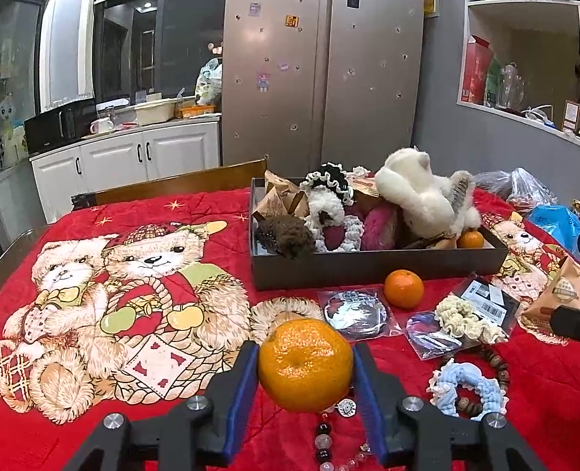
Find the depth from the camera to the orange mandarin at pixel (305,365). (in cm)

10

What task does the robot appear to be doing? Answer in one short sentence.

It seems to be picking up or moving a piece of orange citrus fruit at the table.

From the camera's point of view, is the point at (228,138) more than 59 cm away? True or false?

True.

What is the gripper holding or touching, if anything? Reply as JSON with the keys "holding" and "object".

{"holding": true, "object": "orange citrus fruit"}

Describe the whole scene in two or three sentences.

A table covered with a red cloth printed with teddy bears holds a dark tray of plush toys and other items, with orange fruit, bracelets, scrunchies and small clear packets nearby. A gripper with blue-purple fingers holds an orange fruit in the foreground. Behind the table are white cabinets, a counter with kitchen items and a large metallic-looking fridge or cupboard with stickers on it.

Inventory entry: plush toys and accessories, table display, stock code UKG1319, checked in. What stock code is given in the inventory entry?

Stock code UKG1319

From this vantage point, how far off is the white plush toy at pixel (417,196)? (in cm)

28

